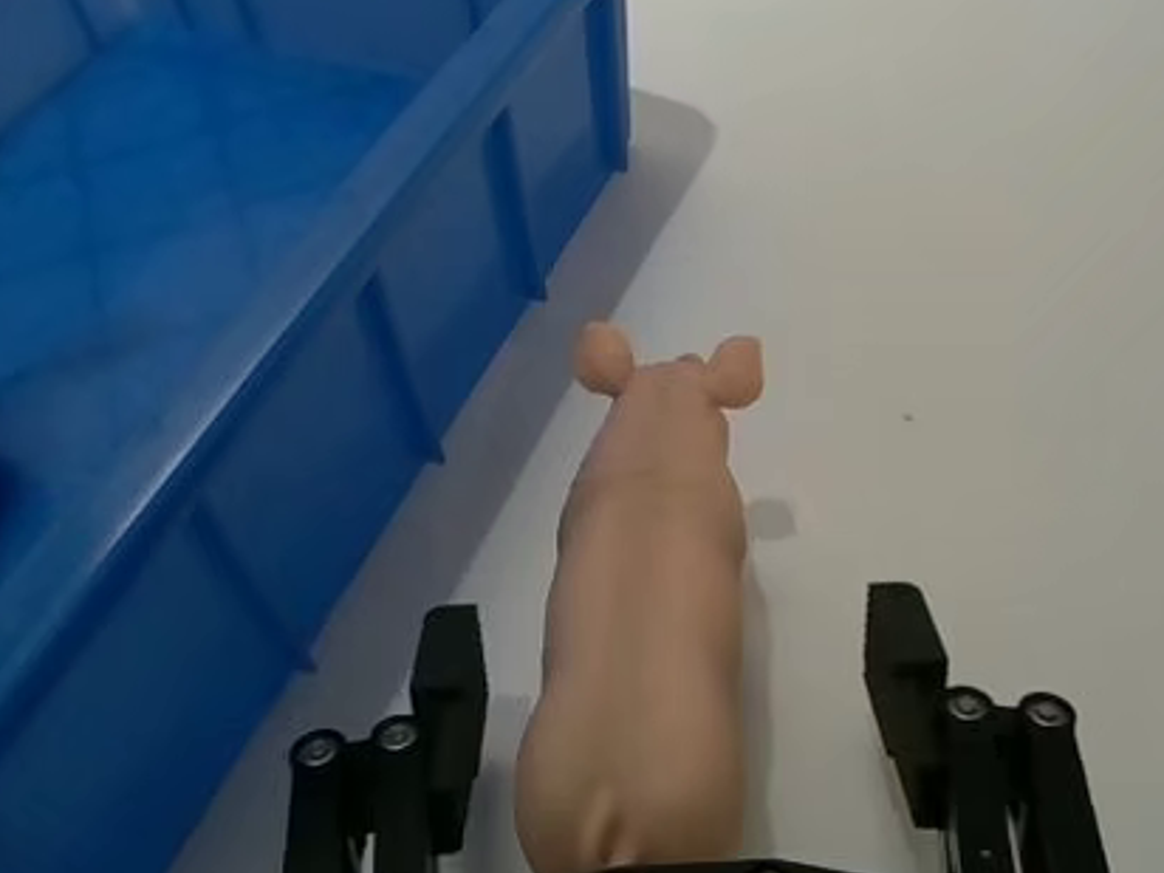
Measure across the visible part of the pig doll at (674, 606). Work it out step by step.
Actual span: about 2.8 cm
Edge pixels: (547, 601), (745, 609)
Span in the image = sqrt((745 - 547)^2 + (609 - 601)^2) = 198 px
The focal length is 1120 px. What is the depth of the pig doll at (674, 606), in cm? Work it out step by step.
Distance = focal length * actual span / span in the image = 1120 * 2.8 / 198 = 15.8 cm
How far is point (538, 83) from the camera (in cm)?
21.7
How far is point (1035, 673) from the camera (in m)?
0.193
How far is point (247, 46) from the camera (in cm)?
31.2
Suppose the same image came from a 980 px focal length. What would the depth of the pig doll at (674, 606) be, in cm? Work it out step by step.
Distance = focal length * actual span / span in the image = 980 * 2.8 / 198 = 13.9 cm
